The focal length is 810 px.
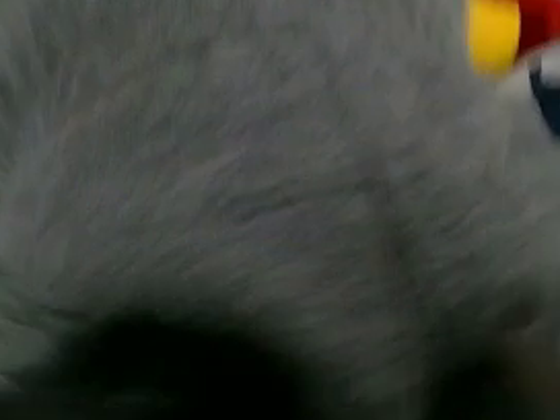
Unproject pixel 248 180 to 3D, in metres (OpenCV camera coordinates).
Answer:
(-0.004, -0.004, 0.099)

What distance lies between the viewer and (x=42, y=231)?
101 millimetres

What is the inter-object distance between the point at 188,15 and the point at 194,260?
32 millimetres

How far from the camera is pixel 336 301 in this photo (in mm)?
99

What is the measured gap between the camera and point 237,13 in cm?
10.4

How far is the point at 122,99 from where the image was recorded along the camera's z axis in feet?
0.334

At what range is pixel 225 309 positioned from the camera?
0.098 metres

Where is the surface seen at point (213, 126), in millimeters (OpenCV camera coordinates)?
(-8, -10, 100)

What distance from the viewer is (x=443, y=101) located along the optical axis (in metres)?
0.104

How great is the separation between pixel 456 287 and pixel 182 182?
36mm

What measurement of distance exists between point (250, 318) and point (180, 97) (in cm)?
2.8

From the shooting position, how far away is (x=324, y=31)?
0.338 feet

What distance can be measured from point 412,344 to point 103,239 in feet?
0.130

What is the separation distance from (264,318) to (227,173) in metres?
0.018

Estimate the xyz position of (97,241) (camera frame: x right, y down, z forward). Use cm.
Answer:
(-2.2, 0.4, 10.0)

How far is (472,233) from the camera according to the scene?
0.332ft

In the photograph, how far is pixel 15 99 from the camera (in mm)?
108

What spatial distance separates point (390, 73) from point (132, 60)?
3.3cm
